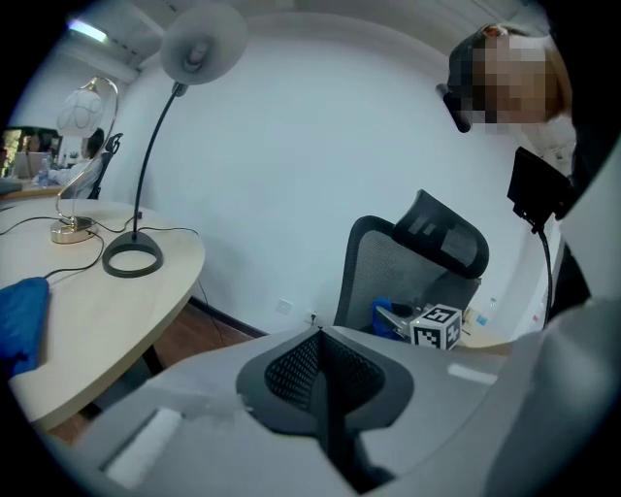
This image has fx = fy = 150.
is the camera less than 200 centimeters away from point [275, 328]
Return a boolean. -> true
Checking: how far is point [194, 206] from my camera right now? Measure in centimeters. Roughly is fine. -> ~83 centimeters
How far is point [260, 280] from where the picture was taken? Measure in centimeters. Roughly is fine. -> ~83 centimeters
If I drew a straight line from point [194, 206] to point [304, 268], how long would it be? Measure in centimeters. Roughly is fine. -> ~88 centimeters
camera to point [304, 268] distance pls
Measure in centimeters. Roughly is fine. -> ~79 centimeters
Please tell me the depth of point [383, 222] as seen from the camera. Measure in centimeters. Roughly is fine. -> ~38 centimeters
